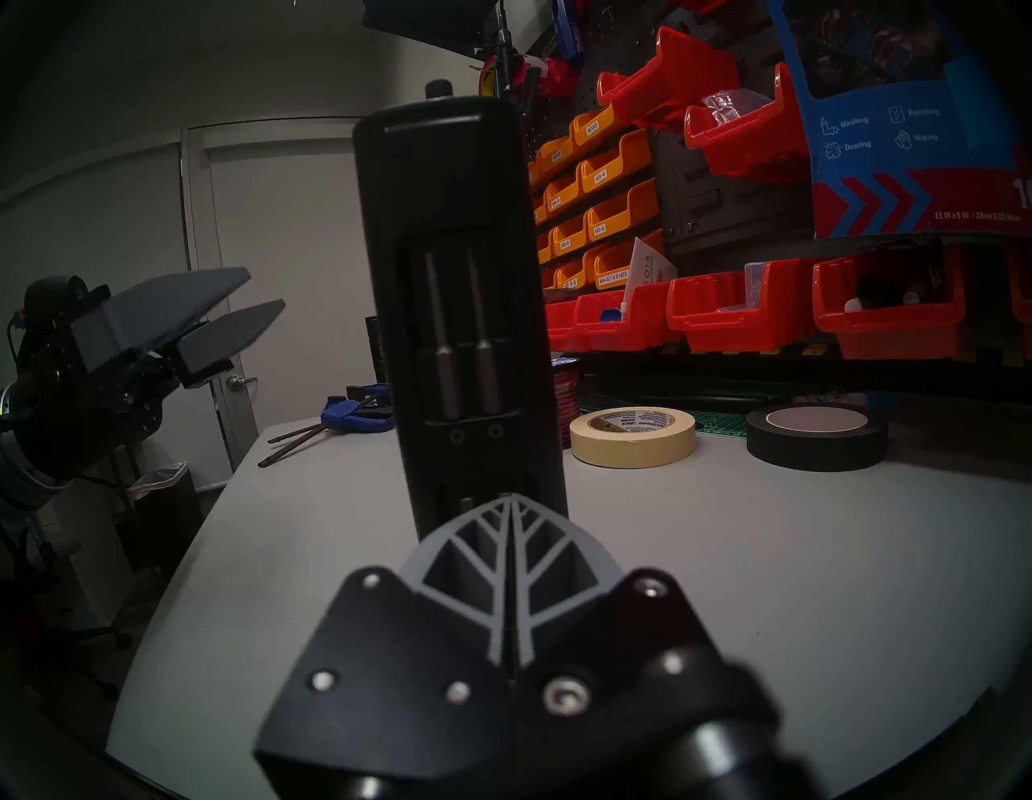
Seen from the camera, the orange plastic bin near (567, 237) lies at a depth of 65.7 centimeters.
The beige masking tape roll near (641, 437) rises 2.6 centimeters from the table.
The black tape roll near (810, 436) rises 2.5 centimeters from the table.
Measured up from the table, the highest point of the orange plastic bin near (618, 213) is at 30.2 centimeters.
